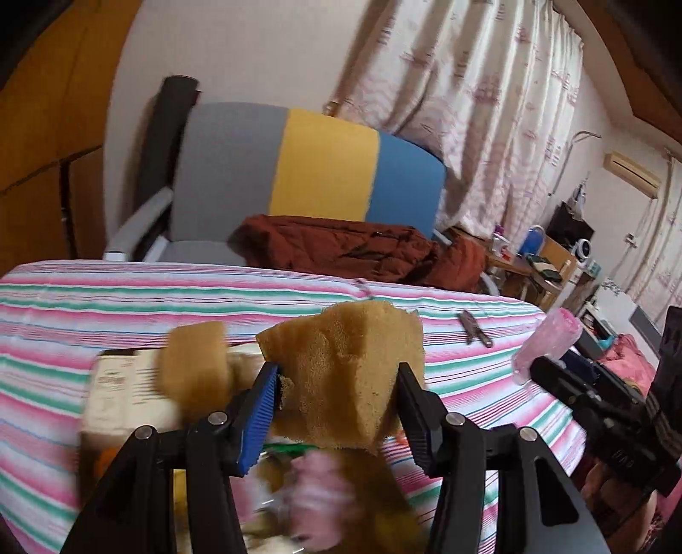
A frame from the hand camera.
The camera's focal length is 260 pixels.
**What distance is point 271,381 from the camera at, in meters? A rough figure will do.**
It's about 0.10 meters away.

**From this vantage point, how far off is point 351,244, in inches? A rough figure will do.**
Looks like 37 inches.

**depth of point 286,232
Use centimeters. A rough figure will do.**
About 86 centimeters.

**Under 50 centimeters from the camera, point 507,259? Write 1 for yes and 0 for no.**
0

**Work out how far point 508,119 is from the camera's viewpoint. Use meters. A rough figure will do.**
Close to 0.93 meters.

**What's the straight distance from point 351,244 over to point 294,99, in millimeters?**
Estimated: 719 millimeters.

